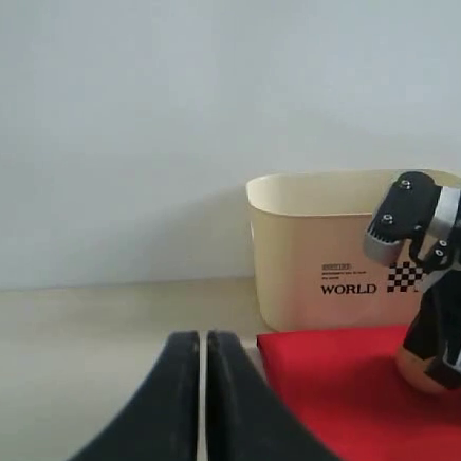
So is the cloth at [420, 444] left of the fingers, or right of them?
right
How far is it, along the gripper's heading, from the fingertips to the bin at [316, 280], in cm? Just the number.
38.6
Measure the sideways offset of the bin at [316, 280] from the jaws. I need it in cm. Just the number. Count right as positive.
11.8
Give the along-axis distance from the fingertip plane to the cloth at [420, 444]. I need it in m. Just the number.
0.210
